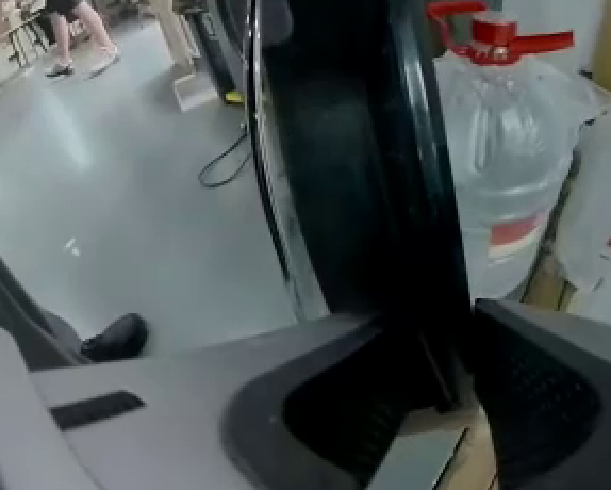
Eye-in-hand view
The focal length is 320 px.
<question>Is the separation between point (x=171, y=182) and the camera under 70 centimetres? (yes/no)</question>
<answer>no</answer>
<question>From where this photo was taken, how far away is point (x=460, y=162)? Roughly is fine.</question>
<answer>38 centimetres</answer>
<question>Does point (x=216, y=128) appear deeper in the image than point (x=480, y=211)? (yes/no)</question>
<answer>yes</answer>
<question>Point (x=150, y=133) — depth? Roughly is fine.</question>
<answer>146 centimetres</answer>
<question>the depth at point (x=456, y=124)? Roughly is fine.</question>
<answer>36 centimetres</answer>
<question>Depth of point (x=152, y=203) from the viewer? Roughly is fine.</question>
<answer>117 centimetres</answer>
